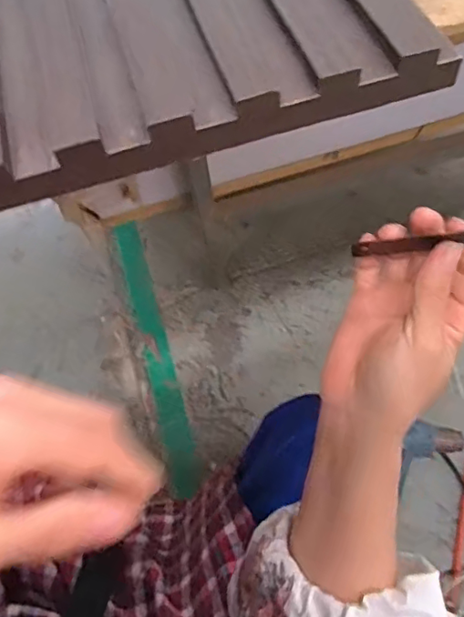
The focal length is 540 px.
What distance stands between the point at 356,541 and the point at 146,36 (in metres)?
0.294

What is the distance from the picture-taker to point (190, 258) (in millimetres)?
1155

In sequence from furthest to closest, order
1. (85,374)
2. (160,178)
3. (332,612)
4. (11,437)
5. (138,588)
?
(85,374)
(160,178)
(138,588)
(332,612)
(11,437)

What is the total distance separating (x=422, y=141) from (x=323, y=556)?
2.648 ft

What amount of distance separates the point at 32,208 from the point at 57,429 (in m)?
1.083

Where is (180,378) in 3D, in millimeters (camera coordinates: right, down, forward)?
(-93, 124, 1021)

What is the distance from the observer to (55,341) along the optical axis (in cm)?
107.0

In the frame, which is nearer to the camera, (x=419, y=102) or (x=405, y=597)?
(x=405, y=597)

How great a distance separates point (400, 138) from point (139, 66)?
0.764m

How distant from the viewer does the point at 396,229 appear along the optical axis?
0.295 metres

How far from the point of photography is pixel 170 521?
24.91 inches

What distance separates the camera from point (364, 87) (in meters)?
0.242

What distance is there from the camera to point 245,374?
1017 mm

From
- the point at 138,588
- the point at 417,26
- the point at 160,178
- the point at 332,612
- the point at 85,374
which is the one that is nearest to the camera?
the point at 417,26

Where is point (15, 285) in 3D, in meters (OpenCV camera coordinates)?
(-0.434, -0.051, 1.134)

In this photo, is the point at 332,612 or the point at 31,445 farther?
the point at 332,612

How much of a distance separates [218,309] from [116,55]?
2.721 ft

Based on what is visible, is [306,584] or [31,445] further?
[306,584]

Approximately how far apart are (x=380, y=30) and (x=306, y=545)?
286mm

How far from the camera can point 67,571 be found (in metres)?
0.504

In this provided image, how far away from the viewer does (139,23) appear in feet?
0.872

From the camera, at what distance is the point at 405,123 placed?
0.879 m

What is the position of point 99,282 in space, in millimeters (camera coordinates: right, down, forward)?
(-264, -56, 1117)
